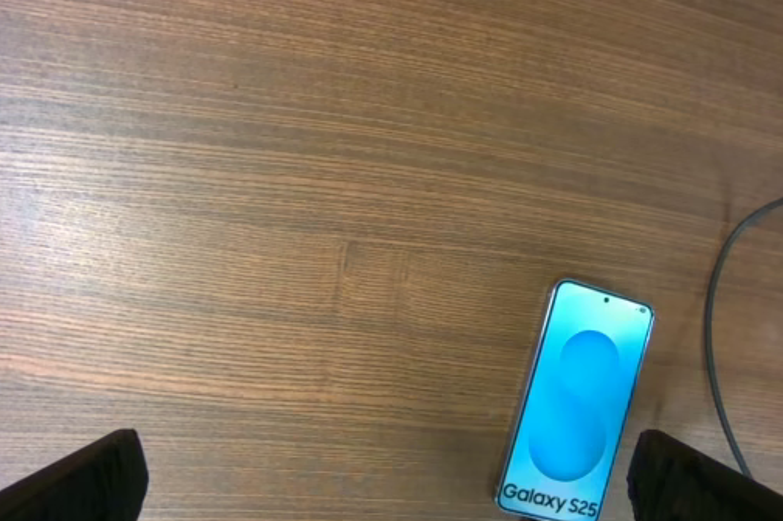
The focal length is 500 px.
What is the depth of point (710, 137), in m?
0.336
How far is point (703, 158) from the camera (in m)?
0.335
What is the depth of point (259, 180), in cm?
28.4
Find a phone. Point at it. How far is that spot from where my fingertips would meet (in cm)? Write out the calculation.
Where the fingertips would meet: at (388, 457), depth ≈ 9.5 cm
Phone: at (597, 323), depth ≈ 31.2 cm
Forward = object depth - fingertip depth = 31.2 - 9.5 = 21.7 cm
Right of the fingertips ≈ 12.8 cm
Down from the fingertips ≈ -0.6 cm
Straight-line distance = √(forward² + right² + down²) = √(21.7² + 12.8² + (-0.6)²) = 25.2 cm
